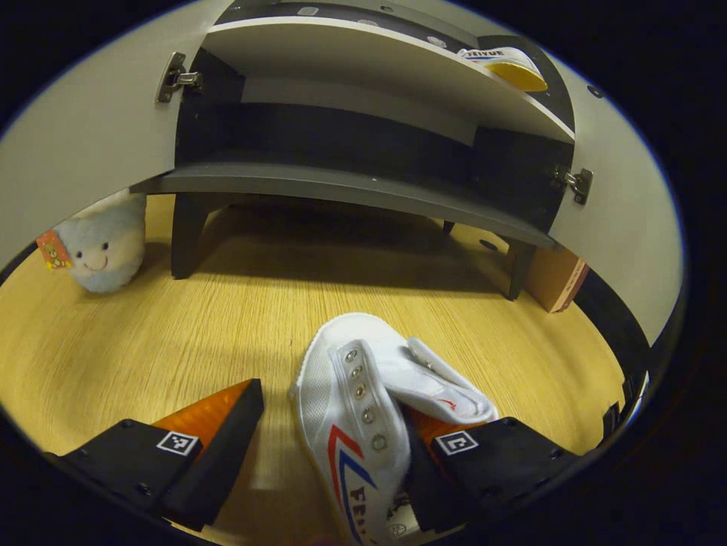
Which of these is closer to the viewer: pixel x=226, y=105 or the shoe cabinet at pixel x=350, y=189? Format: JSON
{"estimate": "shoe cabinet at pixel x=350, y=189"}
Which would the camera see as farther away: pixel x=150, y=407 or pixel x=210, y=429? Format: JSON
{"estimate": "pixel x=150, y=407"}
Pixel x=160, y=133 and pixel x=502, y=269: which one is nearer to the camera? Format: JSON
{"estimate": "pixel x=160, y=133"}
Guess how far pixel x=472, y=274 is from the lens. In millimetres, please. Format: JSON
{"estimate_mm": 396}
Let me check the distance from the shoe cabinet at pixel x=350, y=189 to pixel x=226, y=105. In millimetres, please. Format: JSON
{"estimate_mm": 303}
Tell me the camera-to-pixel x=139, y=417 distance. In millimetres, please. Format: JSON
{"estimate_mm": 83}
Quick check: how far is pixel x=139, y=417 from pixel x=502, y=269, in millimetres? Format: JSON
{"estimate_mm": 603}
